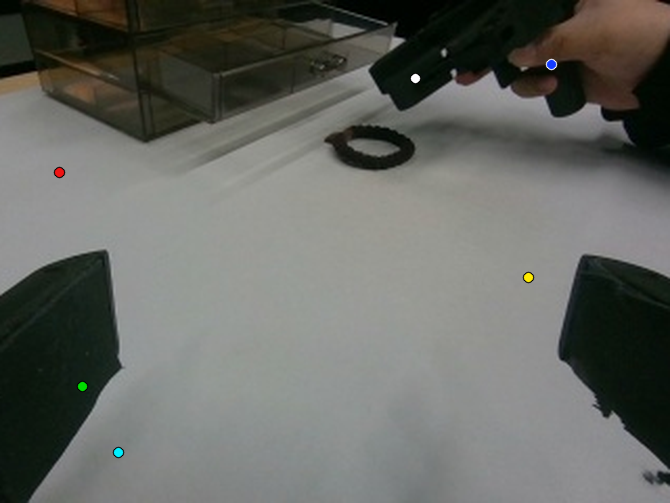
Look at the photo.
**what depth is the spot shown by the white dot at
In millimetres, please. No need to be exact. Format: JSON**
{"result_mm": 318}

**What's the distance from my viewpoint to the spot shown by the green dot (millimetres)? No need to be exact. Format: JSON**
{"result_mm": 76}

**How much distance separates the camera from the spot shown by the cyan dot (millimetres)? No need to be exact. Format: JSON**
{"result_mm": 143}

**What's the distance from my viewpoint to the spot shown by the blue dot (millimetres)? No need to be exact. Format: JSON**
{"result_mm": 329}

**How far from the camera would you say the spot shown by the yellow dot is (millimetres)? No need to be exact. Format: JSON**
{"result_mm": 243}

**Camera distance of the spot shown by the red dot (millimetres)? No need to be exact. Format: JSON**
{"result_mm": 269}

